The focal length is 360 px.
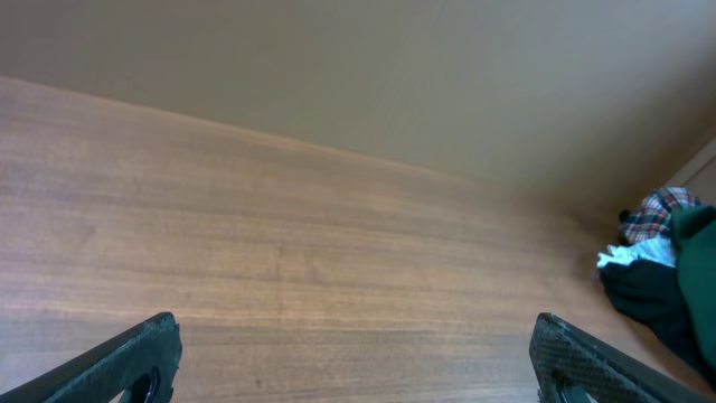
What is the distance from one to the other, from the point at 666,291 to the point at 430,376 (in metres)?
0.40

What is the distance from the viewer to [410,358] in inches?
12.39

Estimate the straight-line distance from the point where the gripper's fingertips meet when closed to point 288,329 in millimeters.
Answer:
222

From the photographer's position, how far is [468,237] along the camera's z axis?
0.54 m

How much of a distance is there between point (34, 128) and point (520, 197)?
0.79 metres

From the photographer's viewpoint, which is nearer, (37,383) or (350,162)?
(37,383)

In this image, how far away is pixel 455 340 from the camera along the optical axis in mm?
352

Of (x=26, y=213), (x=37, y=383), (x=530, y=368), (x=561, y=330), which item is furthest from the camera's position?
(x=530, y=368)

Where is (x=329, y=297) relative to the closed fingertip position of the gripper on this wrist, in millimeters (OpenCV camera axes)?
(-26, 56, 248)

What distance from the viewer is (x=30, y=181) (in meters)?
0.34

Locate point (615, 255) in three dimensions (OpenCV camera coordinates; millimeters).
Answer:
(468, 97, 653)

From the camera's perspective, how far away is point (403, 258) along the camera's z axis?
438mm

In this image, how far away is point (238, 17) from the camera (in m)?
0.49

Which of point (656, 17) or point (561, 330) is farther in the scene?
point (656, 17)

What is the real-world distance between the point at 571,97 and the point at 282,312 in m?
0.68

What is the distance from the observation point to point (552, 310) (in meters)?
0.45

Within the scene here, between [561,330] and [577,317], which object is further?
[577,317]

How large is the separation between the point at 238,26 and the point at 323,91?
15.2 centimetres

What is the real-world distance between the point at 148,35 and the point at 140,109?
10.3cm

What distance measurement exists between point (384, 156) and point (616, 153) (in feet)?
1.81

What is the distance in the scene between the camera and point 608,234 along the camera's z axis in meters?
0.76

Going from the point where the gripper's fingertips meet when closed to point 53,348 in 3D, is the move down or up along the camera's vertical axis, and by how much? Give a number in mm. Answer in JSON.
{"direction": "down", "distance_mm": 58}

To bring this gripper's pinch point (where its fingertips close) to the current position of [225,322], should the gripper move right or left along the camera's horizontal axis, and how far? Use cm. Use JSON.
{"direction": "left", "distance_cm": 10.3}

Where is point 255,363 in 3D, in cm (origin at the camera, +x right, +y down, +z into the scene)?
(-7.5, 11.8, 26.5)

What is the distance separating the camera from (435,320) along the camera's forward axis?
1.200 feet

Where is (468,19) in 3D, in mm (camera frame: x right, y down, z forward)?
(171, -285, 562)

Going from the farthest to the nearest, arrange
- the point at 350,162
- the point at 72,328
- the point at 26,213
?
1. the point at 350,162
2. the point at 26,213
3. the point at 72,328
